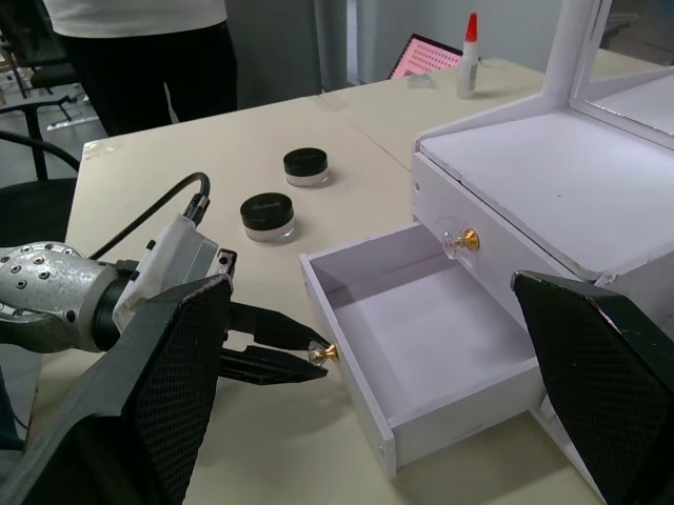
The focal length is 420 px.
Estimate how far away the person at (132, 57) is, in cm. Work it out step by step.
True span: about 33.8 cm
Opposite edges: (74, 69), (230, 38)
Apparent span = sqrt((230 - 74)^2 + (69 - 38)^2) = 159 px
Distance from the camera = focal length * true span / apparent span = 420 * 33.8 / 159 = 89.3 cm
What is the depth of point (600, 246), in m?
0.190
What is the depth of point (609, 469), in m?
0.068
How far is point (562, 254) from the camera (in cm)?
19.0
